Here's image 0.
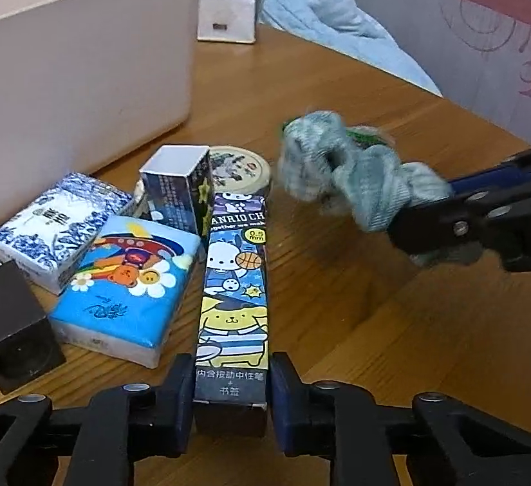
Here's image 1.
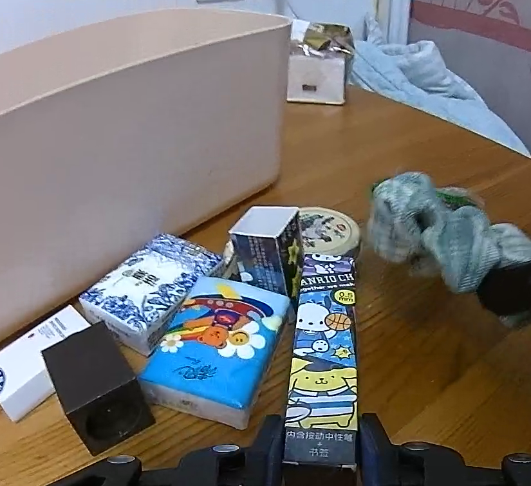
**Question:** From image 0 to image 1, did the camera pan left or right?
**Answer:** Left.

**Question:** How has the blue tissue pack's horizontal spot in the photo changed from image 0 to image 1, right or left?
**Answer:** Right.

